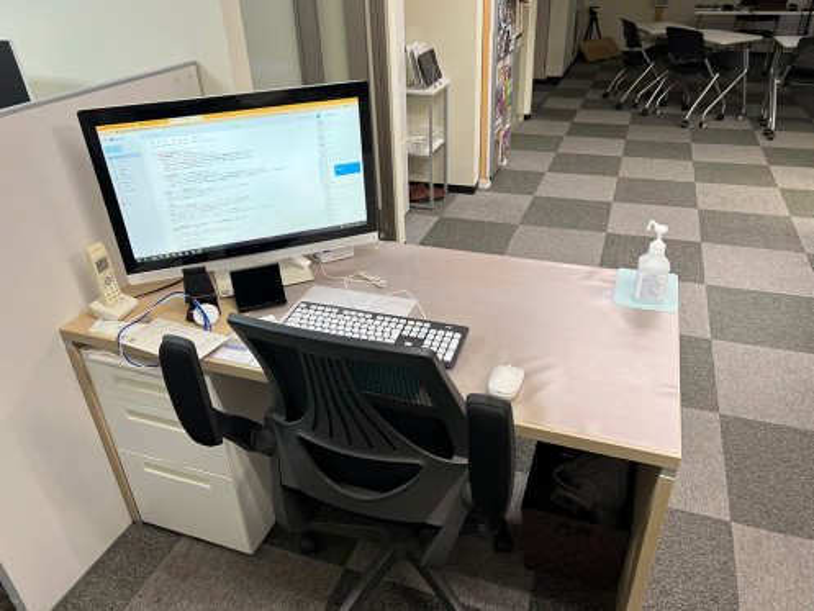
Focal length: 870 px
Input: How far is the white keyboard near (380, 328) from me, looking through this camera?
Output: 183 cm
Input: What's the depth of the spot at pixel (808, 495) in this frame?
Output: 234 cm
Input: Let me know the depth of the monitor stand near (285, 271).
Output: 209 cm
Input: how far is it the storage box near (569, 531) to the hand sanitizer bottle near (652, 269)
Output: 63 cm
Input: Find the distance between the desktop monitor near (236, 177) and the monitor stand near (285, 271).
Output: 28 cm
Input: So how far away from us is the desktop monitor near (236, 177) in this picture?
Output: 192 cm
